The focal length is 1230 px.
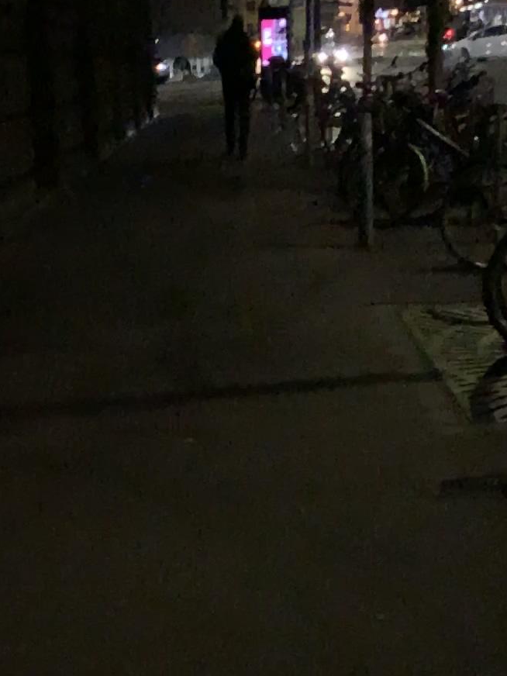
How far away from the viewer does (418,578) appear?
3.39m

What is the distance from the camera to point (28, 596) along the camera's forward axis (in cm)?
325

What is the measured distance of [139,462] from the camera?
14.0 ft

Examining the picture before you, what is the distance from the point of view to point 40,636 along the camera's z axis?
9.94 ft

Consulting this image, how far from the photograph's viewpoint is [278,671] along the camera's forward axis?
287 cm

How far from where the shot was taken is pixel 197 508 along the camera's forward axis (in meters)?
3.87
